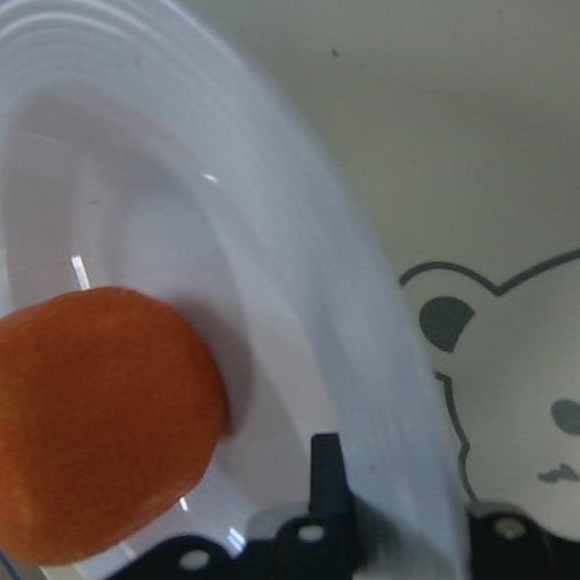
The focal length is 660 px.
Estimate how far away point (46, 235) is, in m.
0.21
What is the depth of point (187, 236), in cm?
19.0
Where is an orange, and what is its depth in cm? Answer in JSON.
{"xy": [79, 412], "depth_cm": 16.3}
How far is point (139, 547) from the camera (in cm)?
22.7
